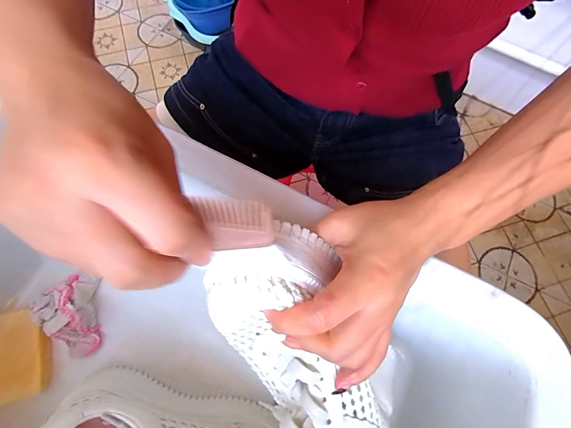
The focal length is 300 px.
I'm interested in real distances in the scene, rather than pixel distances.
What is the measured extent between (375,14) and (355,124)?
174 mm

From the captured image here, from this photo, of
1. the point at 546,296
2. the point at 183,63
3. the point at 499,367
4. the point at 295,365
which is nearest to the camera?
the point at 295,365

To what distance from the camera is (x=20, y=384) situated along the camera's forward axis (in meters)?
0.328

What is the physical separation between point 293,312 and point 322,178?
1.187 feet

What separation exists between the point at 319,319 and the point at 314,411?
96mm

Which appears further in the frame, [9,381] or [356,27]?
[9,381]

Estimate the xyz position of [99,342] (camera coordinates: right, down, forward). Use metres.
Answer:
(-0.219, 0.152, 0.352)

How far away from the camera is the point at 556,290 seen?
36.25 inches

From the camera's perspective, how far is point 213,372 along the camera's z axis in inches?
14.13

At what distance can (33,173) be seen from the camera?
0.347 feet

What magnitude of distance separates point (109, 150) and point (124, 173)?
0.010 metres

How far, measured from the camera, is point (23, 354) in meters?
0.332

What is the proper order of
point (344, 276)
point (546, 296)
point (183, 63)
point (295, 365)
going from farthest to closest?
point (183, 63), point (546, 296), point (295, 365), point (344, 276)

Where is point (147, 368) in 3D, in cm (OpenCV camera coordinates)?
(-16.2, 18.2, 35.0)

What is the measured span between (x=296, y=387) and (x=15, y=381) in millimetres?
323

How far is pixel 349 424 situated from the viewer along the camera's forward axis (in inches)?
8.58

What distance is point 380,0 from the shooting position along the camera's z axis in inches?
7.41

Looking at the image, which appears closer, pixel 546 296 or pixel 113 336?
pixel 113 336

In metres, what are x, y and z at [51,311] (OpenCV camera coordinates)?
(-0.261, 0.109, 0.332)

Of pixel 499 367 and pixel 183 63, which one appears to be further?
pixel 183 63

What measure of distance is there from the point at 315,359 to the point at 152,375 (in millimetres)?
234

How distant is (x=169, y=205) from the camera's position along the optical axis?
0.119m

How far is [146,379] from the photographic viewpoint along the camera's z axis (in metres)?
0.344
